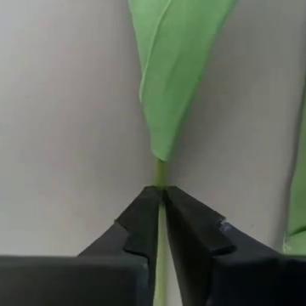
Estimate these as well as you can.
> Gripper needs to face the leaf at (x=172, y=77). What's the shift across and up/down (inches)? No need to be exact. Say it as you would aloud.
Zero inches right / two inches up
